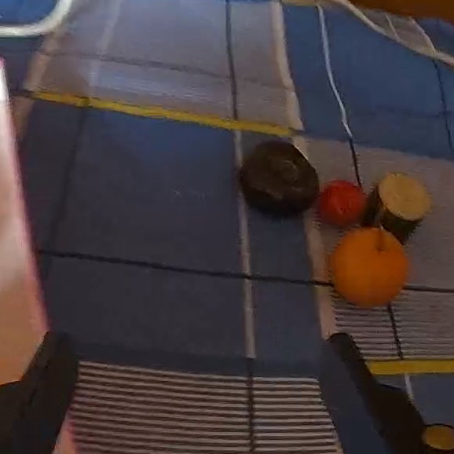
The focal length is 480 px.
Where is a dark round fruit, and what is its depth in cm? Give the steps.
Location: (276, 177)
Edge pixels: (239, 177), (317, 177)
Size in pixels = 317 − 239 = 78 px
Real size ≈ 4.1 cm
Depth = focal length × real size / size in pixels = 480 × 4.1 / 78 = 25.2 cm
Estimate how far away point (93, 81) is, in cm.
29.3
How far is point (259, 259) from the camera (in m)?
0.23
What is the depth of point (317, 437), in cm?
18.1
